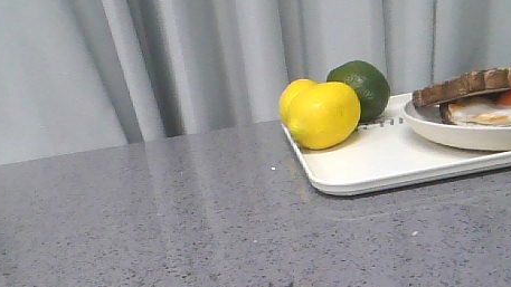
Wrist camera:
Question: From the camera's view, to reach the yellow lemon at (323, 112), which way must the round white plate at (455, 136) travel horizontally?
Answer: Left.

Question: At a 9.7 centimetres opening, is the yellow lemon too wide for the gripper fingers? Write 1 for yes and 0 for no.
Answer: 0

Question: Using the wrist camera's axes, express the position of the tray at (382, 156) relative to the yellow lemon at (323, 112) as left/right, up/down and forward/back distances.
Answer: Right: 5.3 centimetres / down: 4.4 centimetres / back: 1.9 centimetres.

